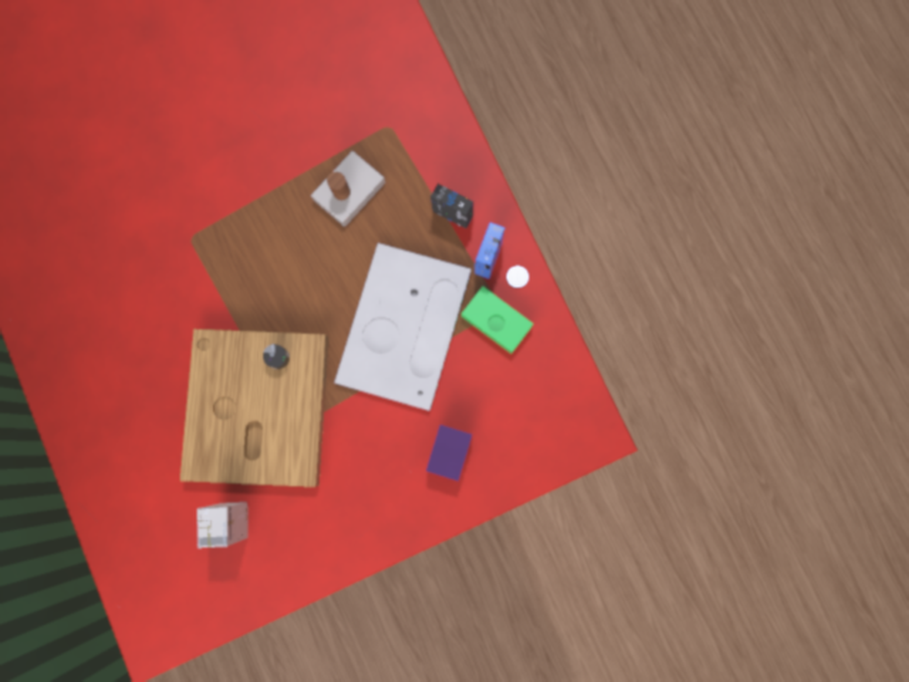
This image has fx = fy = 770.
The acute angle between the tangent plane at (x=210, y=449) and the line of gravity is 90 deg.
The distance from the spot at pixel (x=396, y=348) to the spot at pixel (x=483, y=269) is 13 centimetres.
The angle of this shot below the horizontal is 82 deg.
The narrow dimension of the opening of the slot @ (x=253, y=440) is 2 centimetres.
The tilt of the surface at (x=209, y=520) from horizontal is 0 deg.
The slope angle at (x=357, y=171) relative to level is 0 deg.
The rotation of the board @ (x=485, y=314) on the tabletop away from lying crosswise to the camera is 37 deg.
